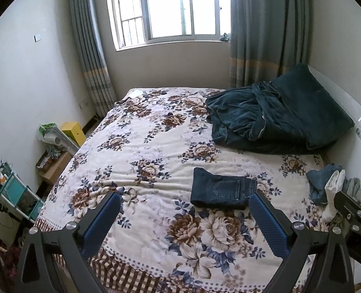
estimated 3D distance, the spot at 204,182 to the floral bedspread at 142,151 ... 49 cm.
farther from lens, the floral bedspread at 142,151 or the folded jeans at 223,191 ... The floral bedspread.
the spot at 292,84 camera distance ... 100 cm.
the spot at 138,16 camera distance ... 160 cm.
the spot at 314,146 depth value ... 80 cm.
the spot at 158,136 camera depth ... 117 cm.
